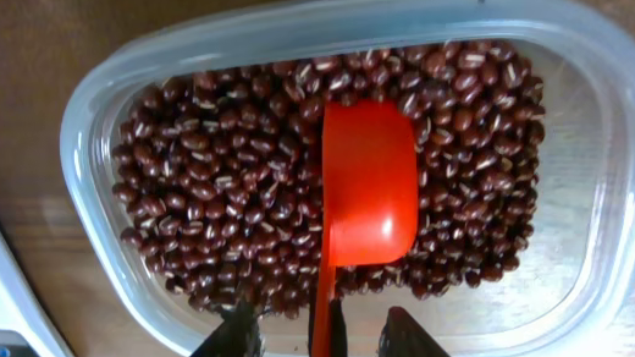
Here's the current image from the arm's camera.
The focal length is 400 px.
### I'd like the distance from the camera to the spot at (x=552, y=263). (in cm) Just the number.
18.9

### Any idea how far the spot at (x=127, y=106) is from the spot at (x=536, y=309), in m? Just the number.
0.211

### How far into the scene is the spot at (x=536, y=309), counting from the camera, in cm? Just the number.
20.3

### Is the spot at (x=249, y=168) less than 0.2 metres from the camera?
Yep.

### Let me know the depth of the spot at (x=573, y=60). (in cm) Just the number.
8.8

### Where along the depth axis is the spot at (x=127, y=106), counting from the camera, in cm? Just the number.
11.9

